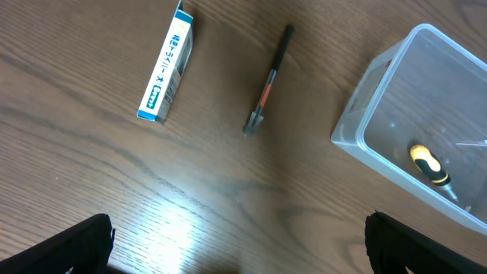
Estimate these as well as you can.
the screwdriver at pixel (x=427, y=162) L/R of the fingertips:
right
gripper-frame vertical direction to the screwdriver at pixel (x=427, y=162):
down
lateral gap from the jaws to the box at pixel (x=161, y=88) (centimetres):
9.6 left
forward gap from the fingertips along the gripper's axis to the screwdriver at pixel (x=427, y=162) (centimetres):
26.1
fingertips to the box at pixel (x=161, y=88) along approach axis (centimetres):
20.9
